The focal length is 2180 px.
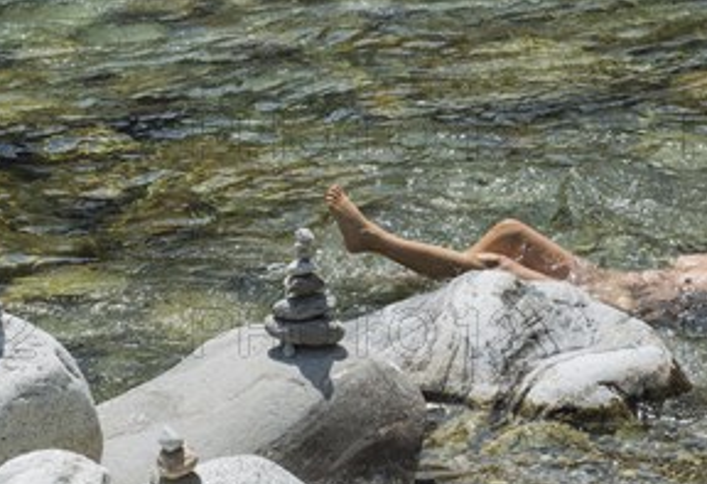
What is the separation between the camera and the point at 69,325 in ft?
30.2

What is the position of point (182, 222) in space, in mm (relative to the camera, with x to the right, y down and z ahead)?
(-812, -94, 10434)

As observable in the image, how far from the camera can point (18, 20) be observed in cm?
1413

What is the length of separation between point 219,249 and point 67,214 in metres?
0.91

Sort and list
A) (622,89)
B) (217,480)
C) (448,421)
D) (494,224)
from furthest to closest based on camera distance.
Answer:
(622,89) → (494,224) → (448,421) → (217,480)

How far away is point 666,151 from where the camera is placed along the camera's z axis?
37.2 ft

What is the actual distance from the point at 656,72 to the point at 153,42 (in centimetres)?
314

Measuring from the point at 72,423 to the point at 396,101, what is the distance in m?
5.92

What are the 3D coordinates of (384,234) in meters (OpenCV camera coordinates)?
(0.13, -0.03, 9.43)

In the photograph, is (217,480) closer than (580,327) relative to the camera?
Yes

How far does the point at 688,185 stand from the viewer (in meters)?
10.9

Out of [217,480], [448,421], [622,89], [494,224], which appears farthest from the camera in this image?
[622,89]

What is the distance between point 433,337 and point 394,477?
4.26 ft

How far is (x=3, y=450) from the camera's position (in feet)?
21.0

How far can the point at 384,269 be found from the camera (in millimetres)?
9941

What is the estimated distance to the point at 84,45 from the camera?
13.6 m

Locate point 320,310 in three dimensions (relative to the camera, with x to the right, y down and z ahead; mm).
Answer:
(-111, 232, 7367)

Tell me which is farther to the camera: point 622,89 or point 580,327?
point 622,89

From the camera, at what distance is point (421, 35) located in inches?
535

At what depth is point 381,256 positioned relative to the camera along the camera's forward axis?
9878 mm

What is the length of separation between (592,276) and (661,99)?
2870 millimetres

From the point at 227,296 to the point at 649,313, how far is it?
1829mm

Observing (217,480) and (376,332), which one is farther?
(376,332)
